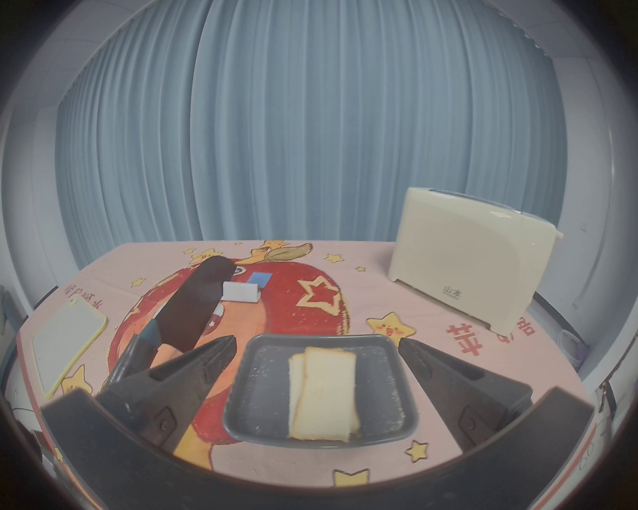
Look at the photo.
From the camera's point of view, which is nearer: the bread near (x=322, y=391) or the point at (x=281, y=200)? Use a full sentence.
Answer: Of the bread near (x=322, y=391) and the point at (x=281, y=200), nearest the camera position is the bread near (x=322, y=391).
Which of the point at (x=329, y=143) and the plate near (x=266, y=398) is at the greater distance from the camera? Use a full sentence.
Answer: For the point at (x=329, y=143) versus the plate near (x=266, y=398), the deeper object is the point at (x=329, y=143).
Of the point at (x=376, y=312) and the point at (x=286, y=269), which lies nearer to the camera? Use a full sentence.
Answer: Of the point at (x=376, y=312) and the point at (x=286, y=269), the shallower in depth is the point at (x=376, y=312).
